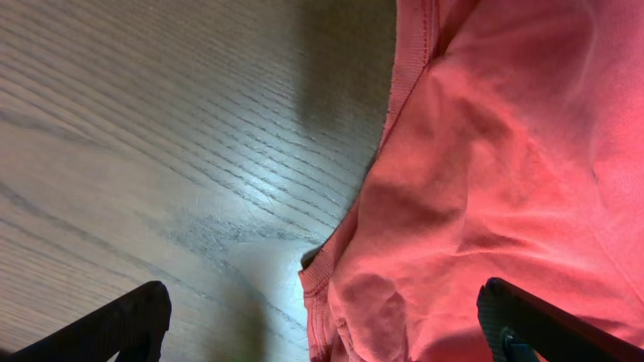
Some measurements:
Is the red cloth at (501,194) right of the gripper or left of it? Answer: right
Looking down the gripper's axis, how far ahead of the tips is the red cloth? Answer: 0.079 m
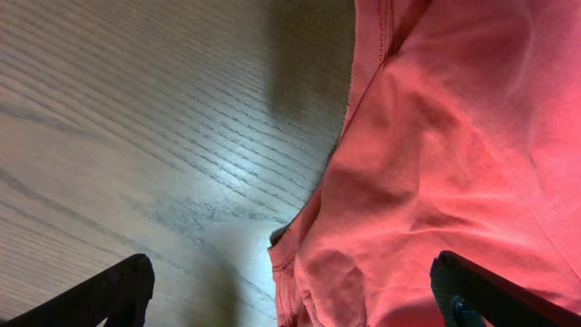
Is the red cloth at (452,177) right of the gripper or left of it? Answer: right
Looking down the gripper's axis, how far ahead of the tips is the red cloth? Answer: 0.075 m
